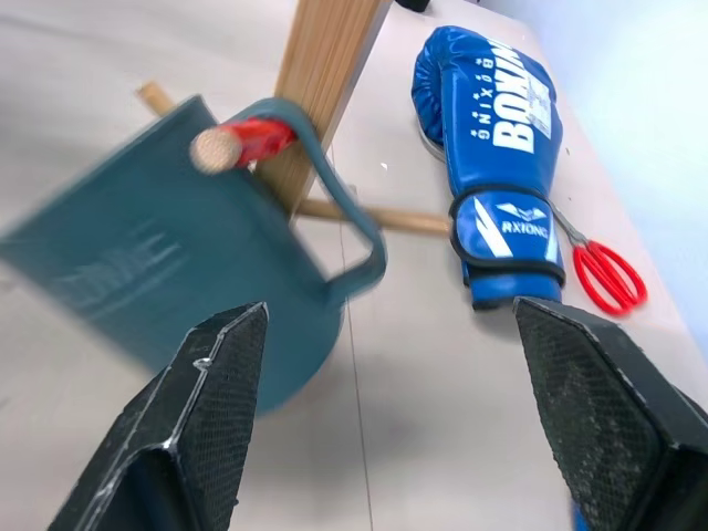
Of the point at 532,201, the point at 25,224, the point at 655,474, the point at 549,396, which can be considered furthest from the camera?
the point at 532,201

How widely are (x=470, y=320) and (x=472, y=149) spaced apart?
0.135 metres

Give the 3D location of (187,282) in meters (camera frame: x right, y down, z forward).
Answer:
(-0.053, 0.006, 0.144)

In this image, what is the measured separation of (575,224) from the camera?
1.379ft

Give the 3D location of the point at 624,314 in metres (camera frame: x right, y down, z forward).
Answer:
(0.234, 0.042, 0.367)

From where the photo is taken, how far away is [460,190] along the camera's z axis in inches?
12.94

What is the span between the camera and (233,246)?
0.148 metres

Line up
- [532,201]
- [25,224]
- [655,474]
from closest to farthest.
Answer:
[655,474] < [25,224] < [532,201]

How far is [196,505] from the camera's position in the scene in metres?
0.062

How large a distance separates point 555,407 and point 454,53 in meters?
0.375

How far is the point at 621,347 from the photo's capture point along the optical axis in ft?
0.229

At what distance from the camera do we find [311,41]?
144 mm

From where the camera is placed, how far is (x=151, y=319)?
145mm

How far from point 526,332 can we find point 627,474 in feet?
0.129

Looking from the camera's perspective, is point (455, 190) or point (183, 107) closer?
point (183, 107)

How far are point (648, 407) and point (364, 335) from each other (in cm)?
20.9

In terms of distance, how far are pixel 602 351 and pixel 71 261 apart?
0.137 metres

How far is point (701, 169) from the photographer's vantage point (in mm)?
453

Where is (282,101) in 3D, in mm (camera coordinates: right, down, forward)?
(-23, -58, 153)

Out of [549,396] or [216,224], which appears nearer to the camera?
[549,396]

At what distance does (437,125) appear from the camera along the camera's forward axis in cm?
41.0

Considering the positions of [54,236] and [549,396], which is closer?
[549,396]

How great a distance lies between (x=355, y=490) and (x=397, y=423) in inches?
1.67
